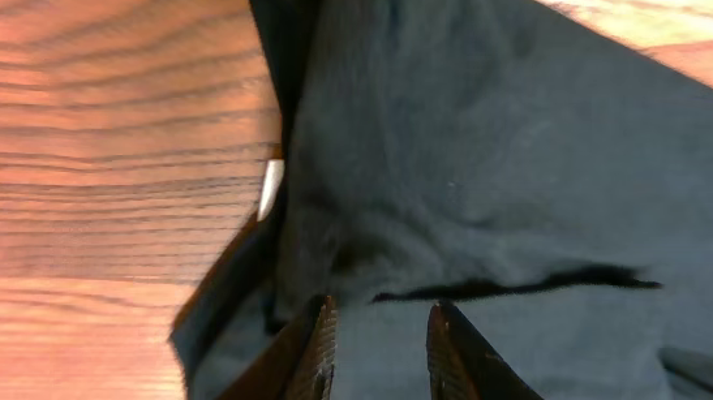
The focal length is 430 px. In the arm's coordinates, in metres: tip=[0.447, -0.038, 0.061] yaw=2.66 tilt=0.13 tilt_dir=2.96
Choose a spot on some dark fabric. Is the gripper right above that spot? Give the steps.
Dark fabric: at (511, 158)
Going straight down, the gripper lands at: (359, 179)
Offset right in the picture ≈ 0.058 m
Offset up in the picture ≈ 0.007 m
Picture right, in the arm's axes = (cos(yaw), sin(yaw)) = (cos(2.66), sin(2.66)) = (-0.886, 0.463)
Picture up, in the arm's axes = (-sin(yaw), cos(yaw)) = (-0.463, -0.886)
Move = offset right × picture right + offset up × picture up = 0.058 × (-0.886, 0.463) + 0.007 × (-0.463, -0.886) = (-0.055, 0.021) m
New position = tip + move = (0.447, -0.038) + (-0.055, 0.021) = (0.392, -0.017) m
Length of the move = √((-0.055)² + 0.021²) = 0.059 m
Lined up (within 0.02 m)? 0.059 ≥ 0.02, so no
